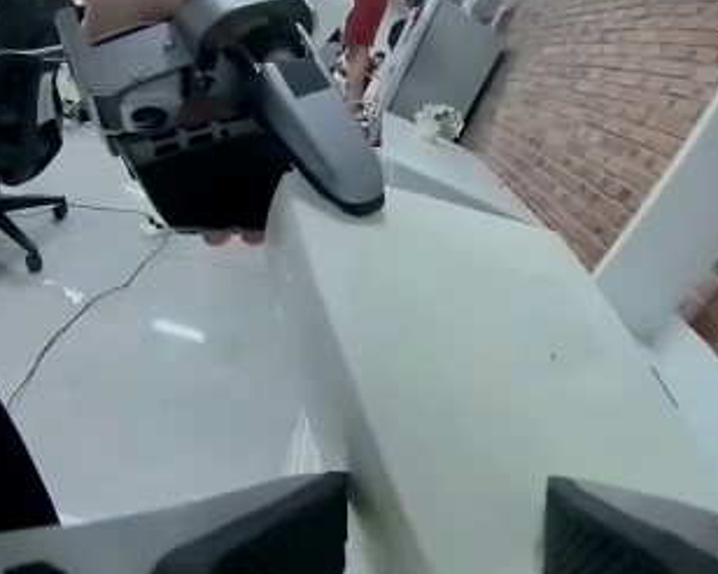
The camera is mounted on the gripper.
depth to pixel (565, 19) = 136.1 centimeters.
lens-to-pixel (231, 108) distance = 19.3 centimeters.
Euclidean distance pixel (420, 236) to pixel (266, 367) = 111.5 centimeters.
